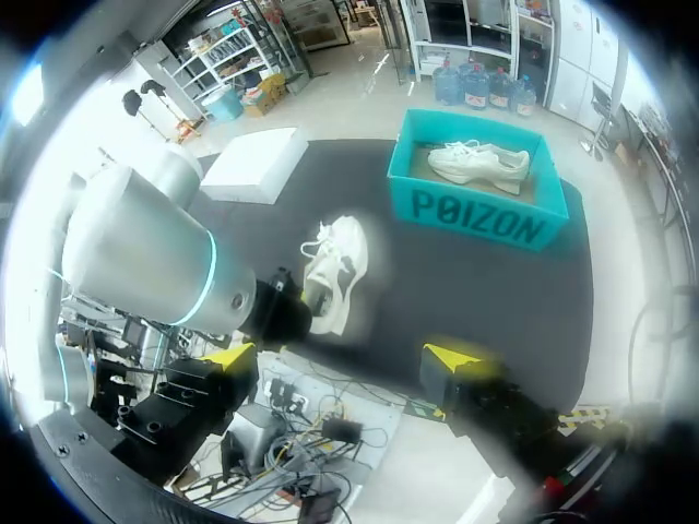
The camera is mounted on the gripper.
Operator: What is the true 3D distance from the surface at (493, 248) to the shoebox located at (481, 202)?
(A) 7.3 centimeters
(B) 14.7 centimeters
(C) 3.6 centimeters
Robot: B
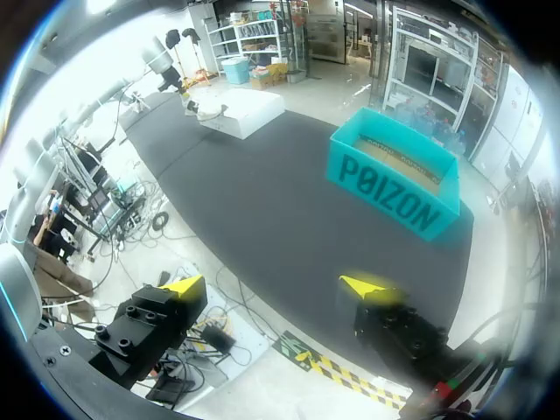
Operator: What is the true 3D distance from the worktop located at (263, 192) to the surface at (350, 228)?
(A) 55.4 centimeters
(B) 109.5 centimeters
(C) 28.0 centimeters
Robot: C
